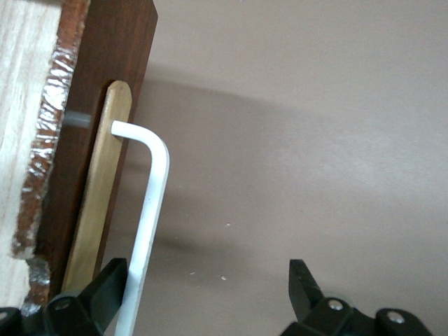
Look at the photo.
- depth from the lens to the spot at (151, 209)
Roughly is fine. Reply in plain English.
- The z-distance from the camera to the spot at (151, 209) is 14 cm.
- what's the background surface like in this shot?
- It's a plain, smooth greyish-beige surface with a soft shadow and a few small white specks.
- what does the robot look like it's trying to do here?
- It looks like the gripper is going for the handle, probably to open or close a door or drawer.
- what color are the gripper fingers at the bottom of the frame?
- The gripper fingers are black.
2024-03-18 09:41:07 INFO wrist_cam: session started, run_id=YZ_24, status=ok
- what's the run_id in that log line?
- YZ_24
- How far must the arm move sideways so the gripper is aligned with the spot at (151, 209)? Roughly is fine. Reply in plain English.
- The TCP must translate sideways to align with the spot at (151, 209), by 3 cm left.
